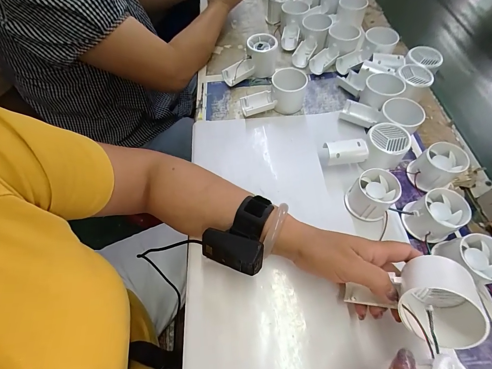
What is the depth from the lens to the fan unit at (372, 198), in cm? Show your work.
Opposite edges: (391, 173), (354, 216)
Physical span across the view: about 7.7 cm
Apparent span = sqrt((391 - 354)^2 + (216 - 173)^2) = 57 px
Focal length: about 250 px
Depth = focal length * physical span / apparent span = 250 * 7.7 / 57 = 33.8 cm
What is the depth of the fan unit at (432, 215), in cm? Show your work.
Opposite edges: (407, 231), (464, 198)
Physical span across the view: about 8.5 cm
Apparent span = sqrt((464 - 407)^2 + (231 - 198)^2) = 66 px
Depth = focal length * physical span / apparent span = 250 * 8.5 / 66 = 32.2 cm
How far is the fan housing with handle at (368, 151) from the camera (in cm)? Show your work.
Opposite edges: (323, 146), (411, 145)
Physical span across the view: about 13.0 cm
Apparent span = sqrt((411 - 323)^2 + (146 - 145)^2) = 88 px
Depth = focal length * physical span / apparent span = 250 * 13.0 / 88 = 36.9 cm
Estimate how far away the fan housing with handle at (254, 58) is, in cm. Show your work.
Opposite edges: (272, 35), (230, 86)
Physical span across the view: about 12.7 cm
Apparent span = sqrt((272 - 230)^2 + (86 - 35)^2) = 66 px
Depth = focal length * physical span / apparent span = 250 * 12.7 / 66 = 48.1 cm
